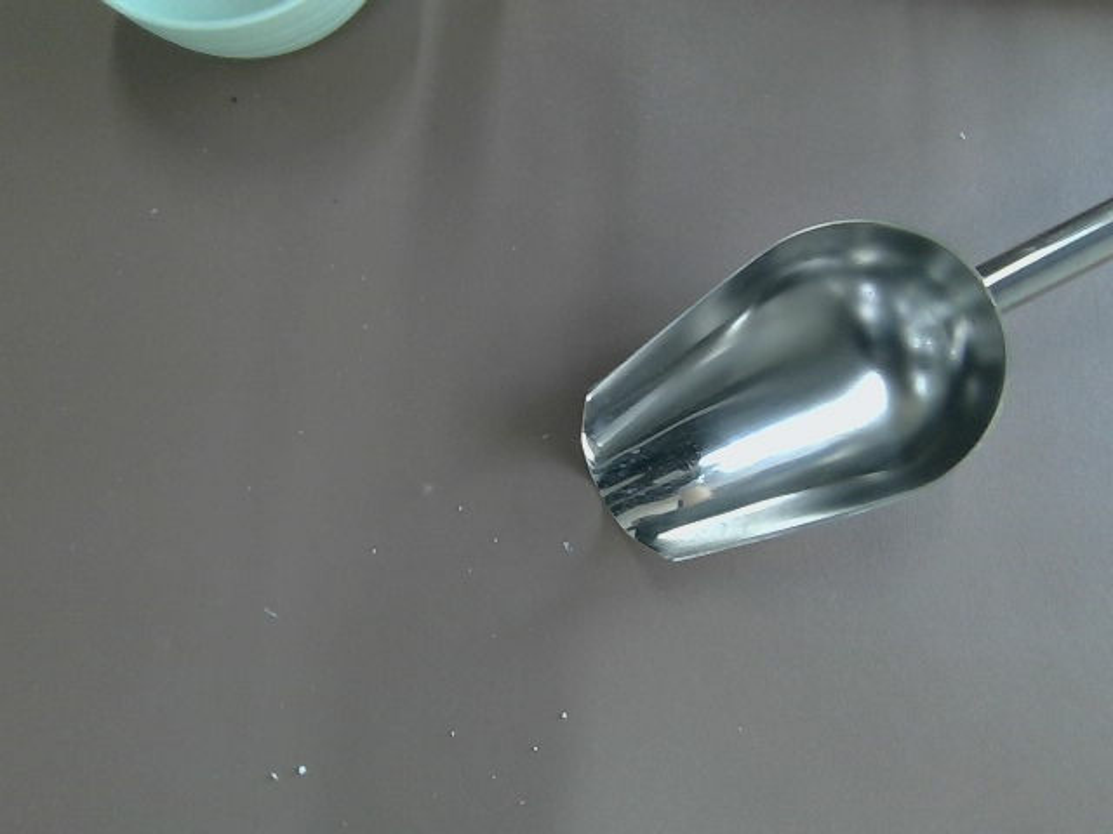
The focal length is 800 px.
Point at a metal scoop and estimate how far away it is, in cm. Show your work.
Pixel: (819, 402)
Edges: (818, 227), (897, 494)
Apparent size = sqrt((897 - 818)**2 + (494 - 227)**2) = 278 px
Physical size ~ 9.6 cm
Depth = focal length * physical size / apparent size = 800 * 9.6 / 278 = 27.6 cm
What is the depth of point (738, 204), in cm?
32.0
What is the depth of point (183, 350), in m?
0.329
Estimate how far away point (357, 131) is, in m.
0.335
